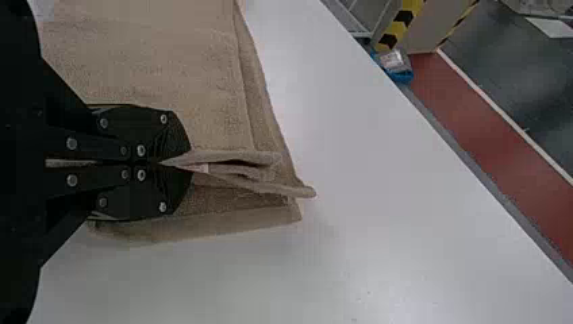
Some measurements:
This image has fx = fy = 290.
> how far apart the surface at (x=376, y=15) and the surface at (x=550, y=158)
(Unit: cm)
Around 181.2 cm.
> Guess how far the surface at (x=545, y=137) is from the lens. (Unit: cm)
I'd say 255.7 cm.
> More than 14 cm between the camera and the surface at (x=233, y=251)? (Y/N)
Y
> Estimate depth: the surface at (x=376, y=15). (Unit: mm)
Somewhere near 2178 mm.
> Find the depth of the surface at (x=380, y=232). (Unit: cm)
The depth is 26.6 cm.
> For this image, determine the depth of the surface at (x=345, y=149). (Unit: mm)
Looks like 315 mm.
